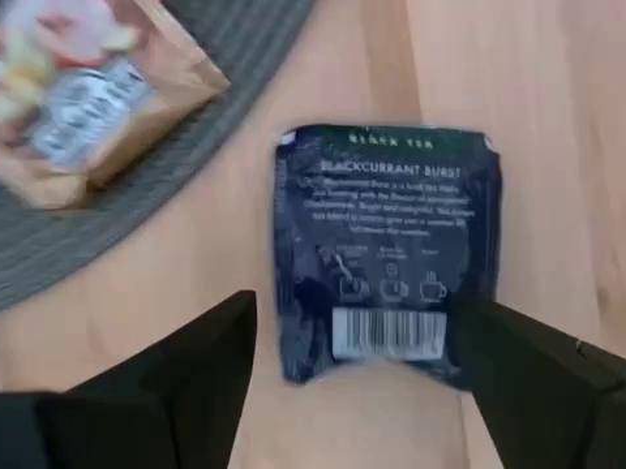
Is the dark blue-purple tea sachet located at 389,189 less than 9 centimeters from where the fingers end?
Yep
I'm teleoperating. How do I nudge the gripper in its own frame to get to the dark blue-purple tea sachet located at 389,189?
Right by 0.9 centimeters, up by 2.8 centimeters, forward by 1.8 centimeters
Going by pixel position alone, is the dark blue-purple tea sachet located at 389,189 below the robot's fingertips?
Nope
